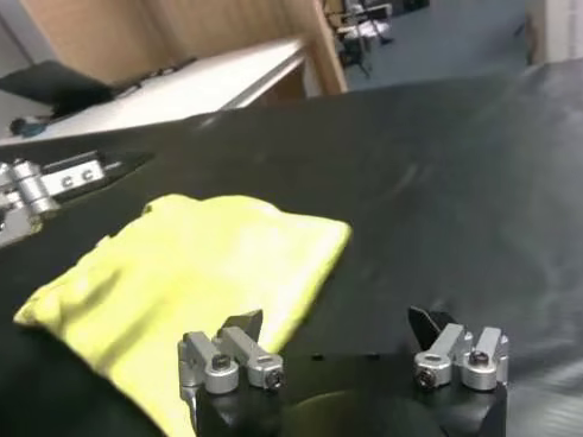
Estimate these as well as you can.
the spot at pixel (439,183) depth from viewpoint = 37.1 cm
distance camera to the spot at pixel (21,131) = 150.2 cm
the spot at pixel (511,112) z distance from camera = 42.6 cm
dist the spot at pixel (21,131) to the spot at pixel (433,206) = 163.8 cm
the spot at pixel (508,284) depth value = 25.3 cm
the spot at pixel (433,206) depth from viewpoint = 34.8 cm
